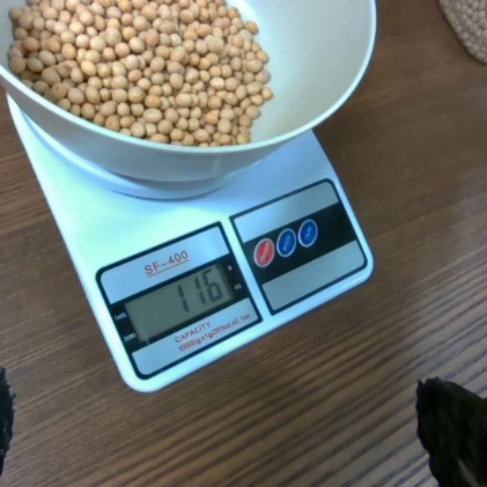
### Which way is the bowl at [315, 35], left or right of the gripper jaws?
right

### distance from fingertips to the scale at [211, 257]?
13 cm

### tcp to the bowl along the approach axis, how far
17 cm

